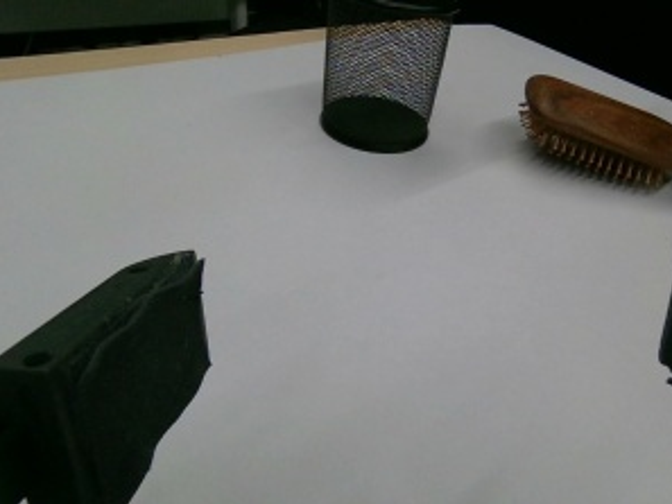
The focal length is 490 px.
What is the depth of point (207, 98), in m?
0.37
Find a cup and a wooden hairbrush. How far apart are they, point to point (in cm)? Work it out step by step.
Cup: at (388, 35), depth ≈ 29.9 cm
Wooden hairbrush: at (612, 138), depth ≈ 33.4 cm
Gap across the image ≈ 16.1 cm
Depth gap = 33.4 − 29.9 = 3.5 cm
Total distance = √(gap across the image² + depth gap²) = √(16.1² + 3.5²) = 16.5 cm
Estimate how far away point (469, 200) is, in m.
0.32
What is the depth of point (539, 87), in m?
0.35
